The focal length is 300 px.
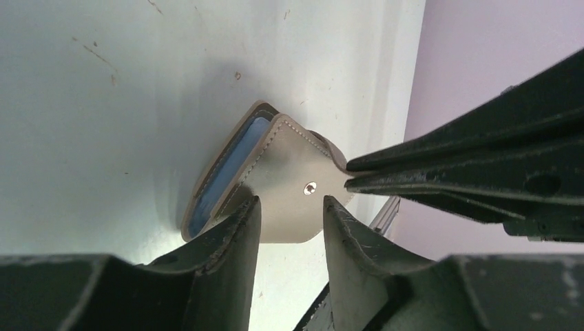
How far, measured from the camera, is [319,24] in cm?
21.9

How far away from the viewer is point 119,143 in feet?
0.357

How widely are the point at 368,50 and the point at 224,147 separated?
9.26 inches

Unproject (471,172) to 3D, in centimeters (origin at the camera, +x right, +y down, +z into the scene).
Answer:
(6.8, 0.2, 11.2)

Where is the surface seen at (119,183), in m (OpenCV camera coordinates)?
(-0.066, 0.006, 0.112)

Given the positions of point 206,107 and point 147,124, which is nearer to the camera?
point 147,124

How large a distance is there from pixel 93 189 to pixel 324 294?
318 millimetres

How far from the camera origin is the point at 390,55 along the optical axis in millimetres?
406

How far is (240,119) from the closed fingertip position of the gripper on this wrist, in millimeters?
54

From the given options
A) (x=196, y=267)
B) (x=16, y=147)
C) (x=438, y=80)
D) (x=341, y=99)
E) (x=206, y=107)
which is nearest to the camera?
(x=196, y=267)

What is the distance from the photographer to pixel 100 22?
95 mm

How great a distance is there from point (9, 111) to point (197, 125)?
67 millimetres

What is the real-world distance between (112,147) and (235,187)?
0.053 metres

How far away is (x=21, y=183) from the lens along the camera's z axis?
0.283ft

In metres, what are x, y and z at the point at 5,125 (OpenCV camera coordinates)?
(-0.079, -0.011, 0.081)

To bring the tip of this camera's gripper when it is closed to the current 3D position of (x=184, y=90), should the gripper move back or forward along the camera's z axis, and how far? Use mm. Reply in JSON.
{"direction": "back", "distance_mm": 21}

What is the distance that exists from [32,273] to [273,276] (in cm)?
22.0

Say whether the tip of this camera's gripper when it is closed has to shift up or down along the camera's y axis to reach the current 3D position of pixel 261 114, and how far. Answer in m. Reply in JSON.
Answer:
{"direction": "up", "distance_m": 0.046}

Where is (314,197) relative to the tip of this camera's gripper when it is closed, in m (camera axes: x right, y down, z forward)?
(0.014, 0.001, 0.032)

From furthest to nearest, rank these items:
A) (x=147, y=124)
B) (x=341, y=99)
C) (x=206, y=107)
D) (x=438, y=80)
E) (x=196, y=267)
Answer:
1. (x=438, y=80)
2. (x=341, y=99)
3. (x=206, y=107)
4. (x=147, y=124)
5. (x=196, y=267)

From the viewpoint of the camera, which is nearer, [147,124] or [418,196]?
[147,124]

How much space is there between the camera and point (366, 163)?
0.471ft

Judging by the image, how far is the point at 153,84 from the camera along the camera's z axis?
0.116 metres

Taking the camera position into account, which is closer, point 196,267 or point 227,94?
point 196,267

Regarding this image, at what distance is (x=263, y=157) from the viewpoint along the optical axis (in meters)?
0.143

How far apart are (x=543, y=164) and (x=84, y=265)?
0.409ft

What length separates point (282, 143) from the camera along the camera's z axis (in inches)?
5.83
